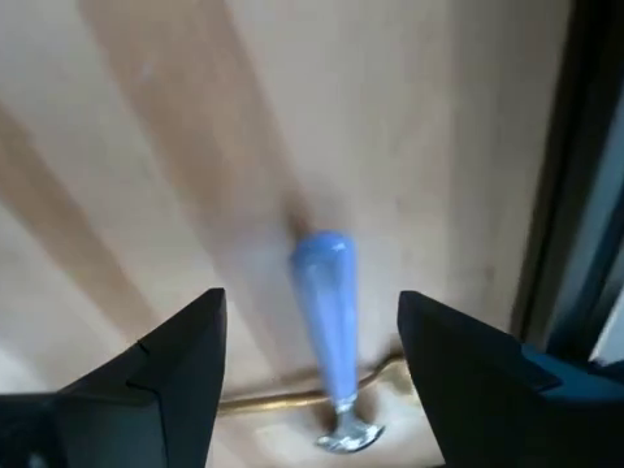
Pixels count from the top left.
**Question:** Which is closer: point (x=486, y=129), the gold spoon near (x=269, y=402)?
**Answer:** point (x=486, y=129)

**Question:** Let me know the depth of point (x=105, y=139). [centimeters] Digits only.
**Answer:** 10.0

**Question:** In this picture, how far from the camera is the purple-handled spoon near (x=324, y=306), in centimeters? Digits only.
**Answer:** 14.2

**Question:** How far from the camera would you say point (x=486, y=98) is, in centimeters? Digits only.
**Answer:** 10.8

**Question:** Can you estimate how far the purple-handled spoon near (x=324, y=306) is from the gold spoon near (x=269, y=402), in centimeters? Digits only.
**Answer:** 8.5

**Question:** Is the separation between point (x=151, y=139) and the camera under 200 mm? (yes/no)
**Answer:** yes

